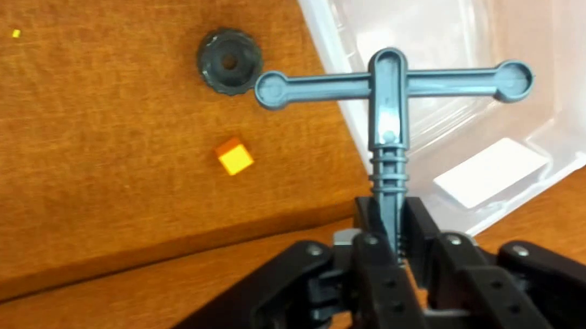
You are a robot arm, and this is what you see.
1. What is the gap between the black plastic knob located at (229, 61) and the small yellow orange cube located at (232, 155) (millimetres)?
51 mm
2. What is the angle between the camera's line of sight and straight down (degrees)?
28°
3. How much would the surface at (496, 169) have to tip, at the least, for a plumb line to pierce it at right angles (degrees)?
70°
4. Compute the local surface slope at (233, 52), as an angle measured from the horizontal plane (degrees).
12°
